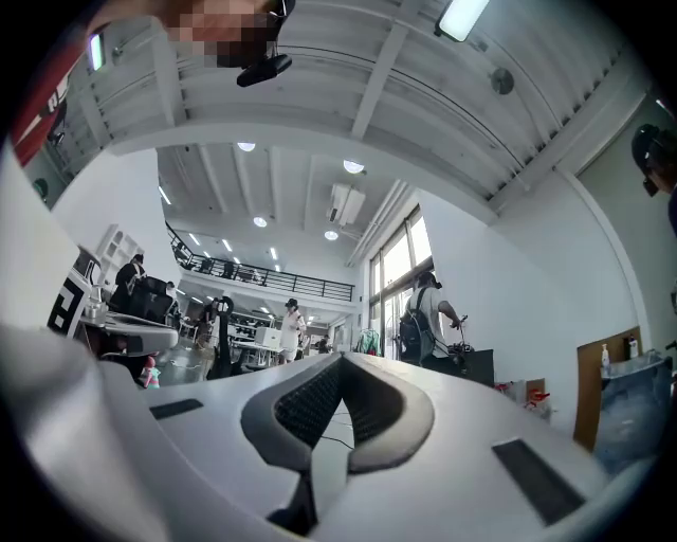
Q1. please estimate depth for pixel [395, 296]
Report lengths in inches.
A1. About 201.1 inches.

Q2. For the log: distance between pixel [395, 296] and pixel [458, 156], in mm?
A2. About 4335 millimetres.

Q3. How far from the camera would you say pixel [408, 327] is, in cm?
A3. About 150.6 centimetres.

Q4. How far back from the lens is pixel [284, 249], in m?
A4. About 8.142 metres.

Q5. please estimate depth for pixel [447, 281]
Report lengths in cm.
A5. About 262.7 centimetres.

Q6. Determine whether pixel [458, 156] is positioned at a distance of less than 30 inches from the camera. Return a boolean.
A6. False

